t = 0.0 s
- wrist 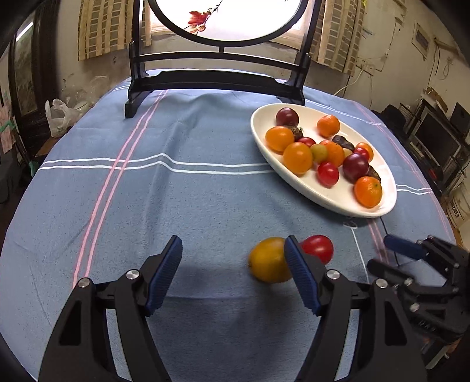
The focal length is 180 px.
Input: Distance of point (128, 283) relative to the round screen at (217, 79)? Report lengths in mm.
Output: 371 millimeters
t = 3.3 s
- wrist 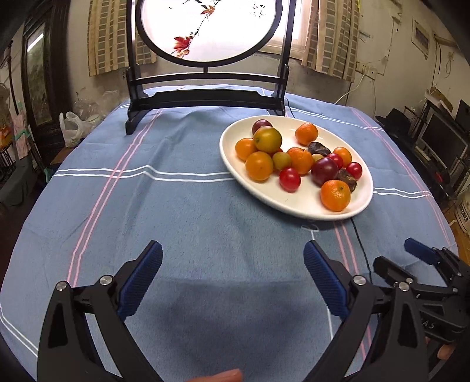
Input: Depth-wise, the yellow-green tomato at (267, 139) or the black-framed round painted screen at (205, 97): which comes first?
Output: The yellow-green tomato
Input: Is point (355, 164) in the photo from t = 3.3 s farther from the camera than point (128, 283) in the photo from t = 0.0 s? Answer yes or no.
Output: Yes
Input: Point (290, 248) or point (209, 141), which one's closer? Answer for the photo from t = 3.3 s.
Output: Point (290, 248)
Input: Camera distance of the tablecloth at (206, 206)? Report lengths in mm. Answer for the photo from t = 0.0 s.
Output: 176 millimeters
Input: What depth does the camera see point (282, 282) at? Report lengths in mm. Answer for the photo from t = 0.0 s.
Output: 125 millimeters
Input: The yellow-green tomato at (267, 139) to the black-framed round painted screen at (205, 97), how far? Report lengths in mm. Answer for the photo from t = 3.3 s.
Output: 230 millimeters
